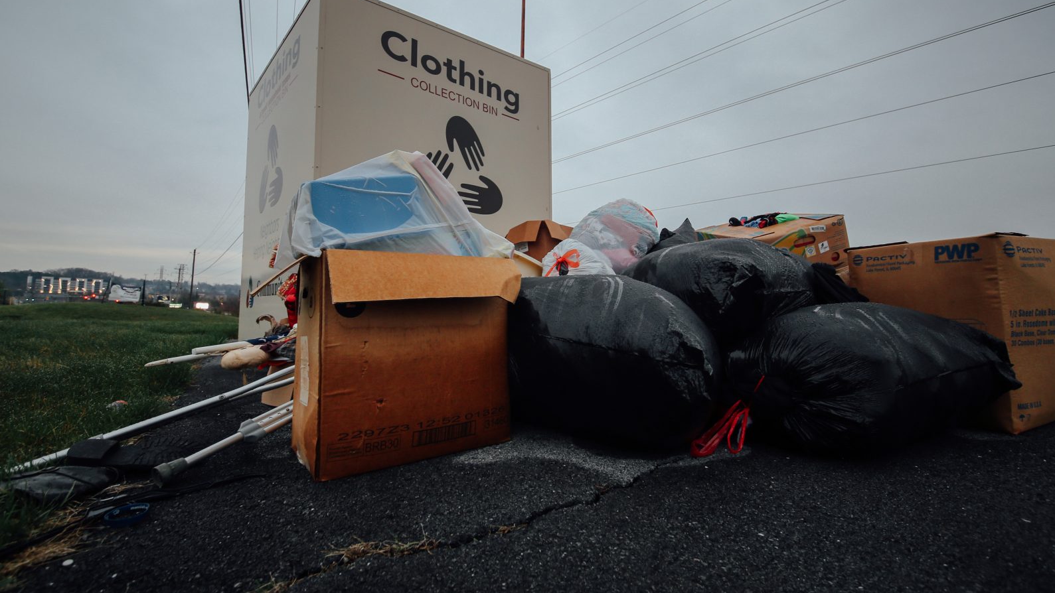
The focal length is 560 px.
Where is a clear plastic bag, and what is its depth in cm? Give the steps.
Position in the image: (386, 211)
Edges: (289, 206), (511, 245)
Apparent size = sqrt((511 - 289)^2 + (245 - 206)^2) = 225 px
Physical size: about 52.4 cm
Distance = focal length * physical size / apparent size = 560 * 52.4 / 225 = 130.4 cm
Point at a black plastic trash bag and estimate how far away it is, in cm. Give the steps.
Position in the image: (864, 375)
Edges: (730, 379), (1012, 369)
Apparent size = sqrt((1012 - 730)^2 + (379 - 369)^2) = 282 px
Physical size: about 56.3 cm
Distance = focal length * physical size / apparent size = 560 * 56.3 / 282 = 111.8 cm
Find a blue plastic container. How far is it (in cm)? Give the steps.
Position in the image: (364, 203)
Edges: (311, 204), (414, 197)
Apparent size = sqrt((414 - 311)^2 + (204 - 197)^2) = 103 px
Physical size: about 23.5 cm
Distance = focal length * physical size / apparent size = 560 * 23.5 / 103 = 127.8 cm
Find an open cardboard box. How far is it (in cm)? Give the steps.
Position in the image: (399, 358)
Edges: (297, 452), (511, 261)
Apparent size = sqrt((511 - 297)^2 + (452 - 261)^2) = 287 px
Physical size: about 57.6 cm
Distance = focal length * physical size / apparent size = 560 * 57.6 / 287 = 112.4 cm
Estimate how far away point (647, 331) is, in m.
1.09
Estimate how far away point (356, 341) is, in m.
1.08
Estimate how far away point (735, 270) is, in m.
1.22
